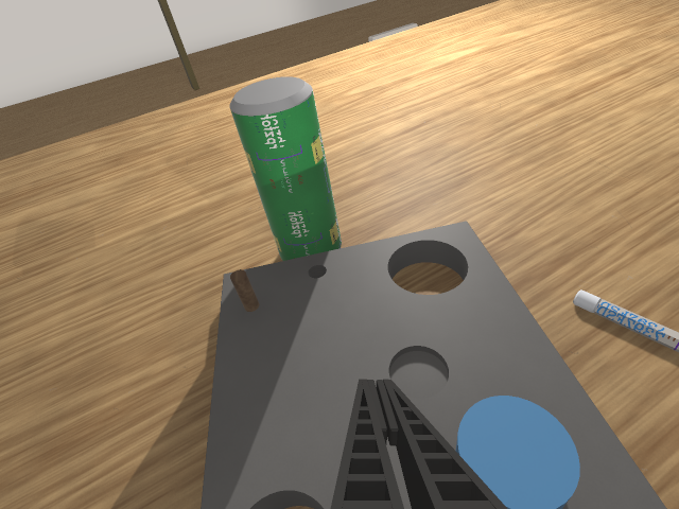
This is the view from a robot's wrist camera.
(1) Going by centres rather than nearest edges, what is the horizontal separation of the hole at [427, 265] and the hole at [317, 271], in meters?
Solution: ~0.08 m
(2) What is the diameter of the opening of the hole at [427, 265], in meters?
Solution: ~0.05 m
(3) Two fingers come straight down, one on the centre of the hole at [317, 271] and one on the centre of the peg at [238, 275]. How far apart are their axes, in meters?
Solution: ~0.05 m
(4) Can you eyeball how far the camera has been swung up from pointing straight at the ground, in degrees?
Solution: ~49°
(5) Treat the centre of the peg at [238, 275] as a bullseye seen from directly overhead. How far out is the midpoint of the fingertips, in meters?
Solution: ~0.13 m
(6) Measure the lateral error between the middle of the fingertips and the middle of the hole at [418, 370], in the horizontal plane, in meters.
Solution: ~0.05 m
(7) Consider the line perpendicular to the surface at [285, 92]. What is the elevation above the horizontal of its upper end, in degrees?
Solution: ~88°
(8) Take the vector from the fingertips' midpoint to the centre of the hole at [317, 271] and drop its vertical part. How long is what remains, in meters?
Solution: ~0.13 m
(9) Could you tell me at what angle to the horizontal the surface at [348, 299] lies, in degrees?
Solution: ~0°
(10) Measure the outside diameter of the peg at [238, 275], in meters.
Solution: ~0.01 m
